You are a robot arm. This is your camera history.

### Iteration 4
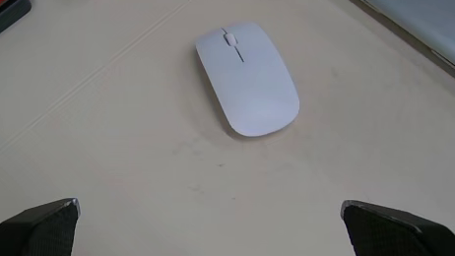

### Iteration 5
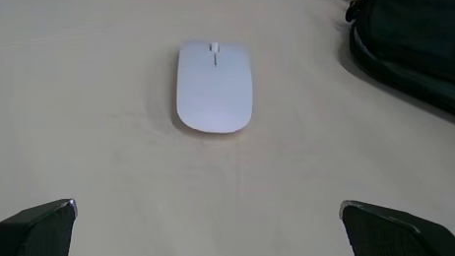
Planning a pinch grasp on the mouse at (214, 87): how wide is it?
around 5.7 centimetres
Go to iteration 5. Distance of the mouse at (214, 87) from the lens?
around 28.5 centimetres
